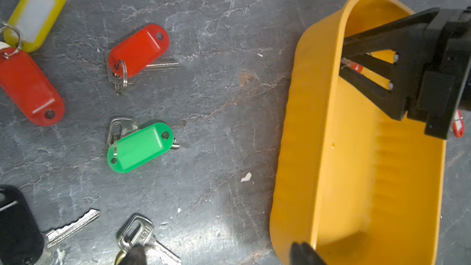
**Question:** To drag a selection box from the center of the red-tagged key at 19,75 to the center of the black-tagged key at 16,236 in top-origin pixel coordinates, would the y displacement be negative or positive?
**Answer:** positive

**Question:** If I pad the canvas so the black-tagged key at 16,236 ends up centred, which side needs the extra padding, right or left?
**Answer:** left

